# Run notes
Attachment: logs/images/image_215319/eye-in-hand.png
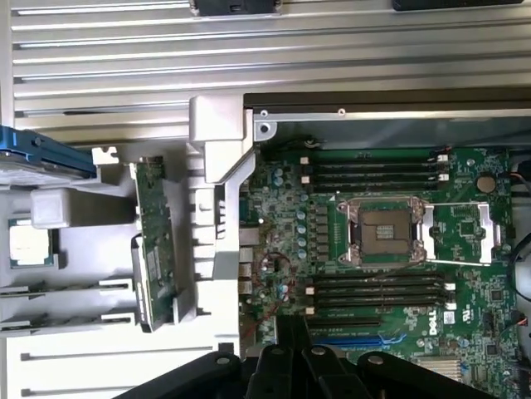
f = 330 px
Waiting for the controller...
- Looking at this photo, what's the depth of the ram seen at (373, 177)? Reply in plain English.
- The depth is 14 in.
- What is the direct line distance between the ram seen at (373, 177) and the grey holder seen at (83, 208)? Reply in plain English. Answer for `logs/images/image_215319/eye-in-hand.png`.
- They're about 11 in apart.
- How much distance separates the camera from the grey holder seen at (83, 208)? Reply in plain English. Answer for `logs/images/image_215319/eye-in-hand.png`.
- 10 in from the camera.
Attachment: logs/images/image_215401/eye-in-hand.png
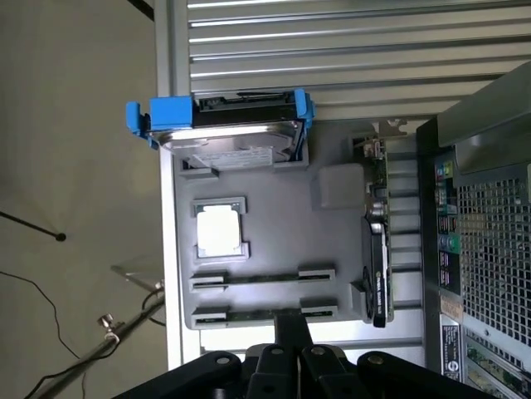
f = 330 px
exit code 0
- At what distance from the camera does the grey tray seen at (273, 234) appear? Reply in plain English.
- About 14 in from the camera.
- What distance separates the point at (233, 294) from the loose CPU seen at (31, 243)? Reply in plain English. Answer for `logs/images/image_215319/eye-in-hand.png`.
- That's roughly 11 in.
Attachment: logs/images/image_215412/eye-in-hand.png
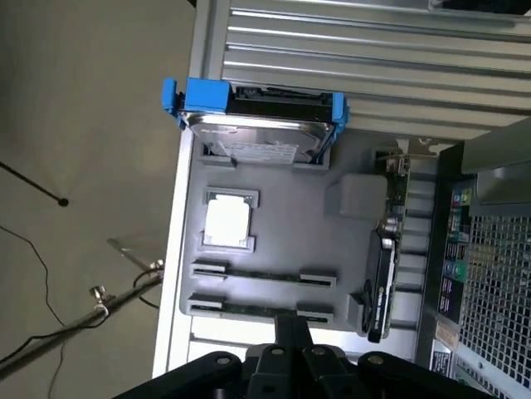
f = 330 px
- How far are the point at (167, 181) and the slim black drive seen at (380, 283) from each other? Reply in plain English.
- About 42 in apart.
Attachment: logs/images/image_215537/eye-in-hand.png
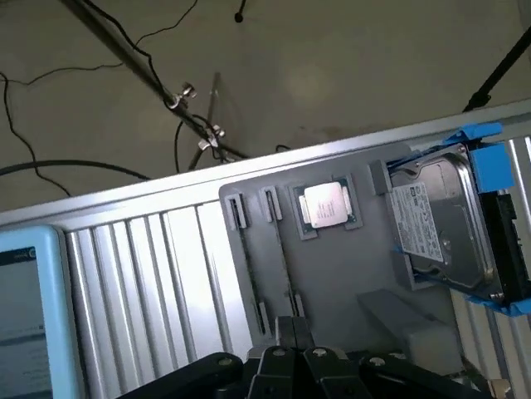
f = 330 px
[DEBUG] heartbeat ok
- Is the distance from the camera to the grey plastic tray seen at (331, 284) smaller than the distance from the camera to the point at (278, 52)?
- Yes.
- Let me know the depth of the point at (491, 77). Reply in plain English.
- Roughly 28 in.
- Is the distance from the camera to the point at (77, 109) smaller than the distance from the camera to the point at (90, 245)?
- No.
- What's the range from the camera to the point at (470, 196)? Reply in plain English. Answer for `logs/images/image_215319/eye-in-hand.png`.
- Its depth is about 14 in.
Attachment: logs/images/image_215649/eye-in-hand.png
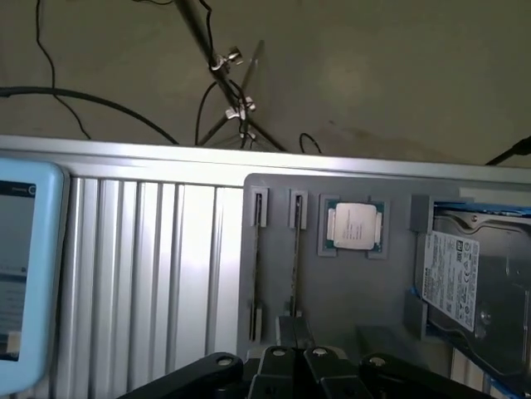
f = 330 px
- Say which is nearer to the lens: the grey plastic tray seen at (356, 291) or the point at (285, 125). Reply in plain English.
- That's the grey plastic tray seen at (356, 291).
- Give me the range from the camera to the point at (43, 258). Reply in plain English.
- The depth is 12 in.
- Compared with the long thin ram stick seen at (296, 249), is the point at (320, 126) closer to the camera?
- No.
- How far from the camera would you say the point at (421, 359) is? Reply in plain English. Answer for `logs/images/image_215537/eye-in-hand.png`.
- 8 in, roughly.
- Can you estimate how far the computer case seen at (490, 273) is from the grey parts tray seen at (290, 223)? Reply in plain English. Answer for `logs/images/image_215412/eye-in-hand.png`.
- 7 in or so.
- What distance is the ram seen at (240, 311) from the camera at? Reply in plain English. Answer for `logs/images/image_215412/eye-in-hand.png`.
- Around 13 in.
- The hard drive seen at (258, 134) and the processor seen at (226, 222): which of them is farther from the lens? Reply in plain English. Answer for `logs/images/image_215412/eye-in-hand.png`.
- My answer is the processor.
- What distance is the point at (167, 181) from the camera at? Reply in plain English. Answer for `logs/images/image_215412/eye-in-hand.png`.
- 48 in, roughly.
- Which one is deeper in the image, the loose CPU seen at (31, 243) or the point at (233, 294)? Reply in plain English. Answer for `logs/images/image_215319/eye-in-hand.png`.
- The loose CPU seen at (31, 243), I'd say.
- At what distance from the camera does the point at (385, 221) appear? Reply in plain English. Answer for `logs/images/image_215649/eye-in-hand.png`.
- Depth: 12 in.
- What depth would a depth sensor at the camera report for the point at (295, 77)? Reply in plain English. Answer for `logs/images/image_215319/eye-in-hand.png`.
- That's 15 in.
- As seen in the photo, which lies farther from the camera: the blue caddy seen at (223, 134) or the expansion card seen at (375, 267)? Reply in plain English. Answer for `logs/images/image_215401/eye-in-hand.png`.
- Farther: the expansion card
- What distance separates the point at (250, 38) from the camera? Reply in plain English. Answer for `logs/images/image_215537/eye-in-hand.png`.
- 49 in from the camera.
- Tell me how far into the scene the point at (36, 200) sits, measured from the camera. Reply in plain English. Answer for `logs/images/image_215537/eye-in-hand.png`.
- Depth: 49 in.
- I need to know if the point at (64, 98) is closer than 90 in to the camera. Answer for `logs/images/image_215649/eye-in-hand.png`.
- Yes.
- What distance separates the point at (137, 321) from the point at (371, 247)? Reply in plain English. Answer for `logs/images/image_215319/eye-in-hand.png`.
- About 11 in.
